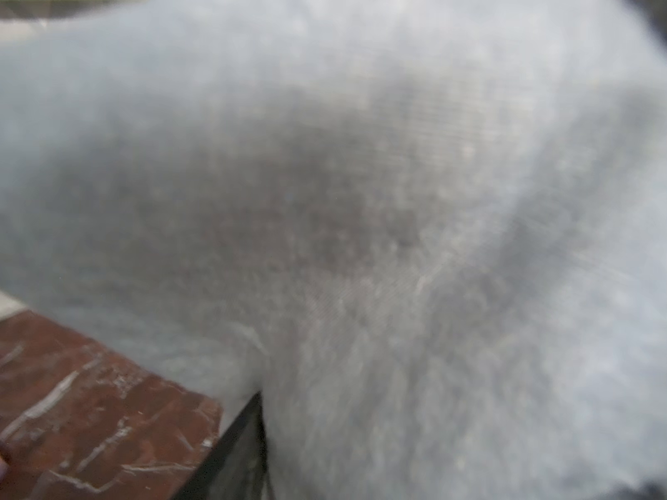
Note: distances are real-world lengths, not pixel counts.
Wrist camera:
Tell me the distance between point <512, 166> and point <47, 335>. 25.2 inches or so.
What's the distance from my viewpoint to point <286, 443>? The depth is 2.5 inches.
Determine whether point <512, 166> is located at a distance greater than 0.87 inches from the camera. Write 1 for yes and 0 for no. 1
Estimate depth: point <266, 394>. Point <266, 394> sits about 2.8 inches away.
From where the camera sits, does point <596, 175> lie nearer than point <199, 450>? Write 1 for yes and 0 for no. 1
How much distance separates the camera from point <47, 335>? Looks like 17.9 inches.
